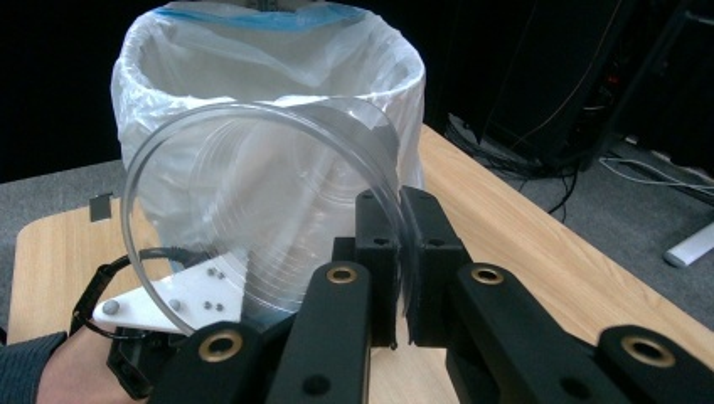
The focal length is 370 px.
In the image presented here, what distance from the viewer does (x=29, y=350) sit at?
0.816 ft

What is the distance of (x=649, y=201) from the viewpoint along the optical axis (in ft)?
5.151

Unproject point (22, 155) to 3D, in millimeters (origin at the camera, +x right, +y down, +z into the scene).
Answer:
(-1002, -138, 1092)

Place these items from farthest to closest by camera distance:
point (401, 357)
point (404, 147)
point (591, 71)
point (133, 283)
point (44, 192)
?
point (44, 192) → point (591, 71) → point (133, 283) → point (401, 357) → point (404, 147)

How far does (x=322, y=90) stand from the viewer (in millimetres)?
337

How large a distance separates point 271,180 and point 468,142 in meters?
1.679

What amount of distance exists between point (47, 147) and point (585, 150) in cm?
200.5

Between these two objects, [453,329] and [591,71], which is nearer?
[453,329]

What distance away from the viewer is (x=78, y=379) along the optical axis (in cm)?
23.5

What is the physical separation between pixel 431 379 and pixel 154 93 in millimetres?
305

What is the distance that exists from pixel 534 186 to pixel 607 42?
60.8 cm

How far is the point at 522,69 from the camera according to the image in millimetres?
1422

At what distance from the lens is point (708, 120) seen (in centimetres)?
162.9

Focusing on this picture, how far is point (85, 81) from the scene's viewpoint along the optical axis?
41.93 inches

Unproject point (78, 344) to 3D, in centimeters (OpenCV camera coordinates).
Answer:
(-18.8, 9.6, 24.5)

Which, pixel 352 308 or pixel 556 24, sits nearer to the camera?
pixel 352 308

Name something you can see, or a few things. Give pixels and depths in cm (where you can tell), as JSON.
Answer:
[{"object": "lined pedal bin", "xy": [271, 76], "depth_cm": 32.6}, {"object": "clear plastic cup", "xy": [255, 209]}]

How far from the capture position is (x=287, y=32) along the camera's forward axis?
0.983 ft
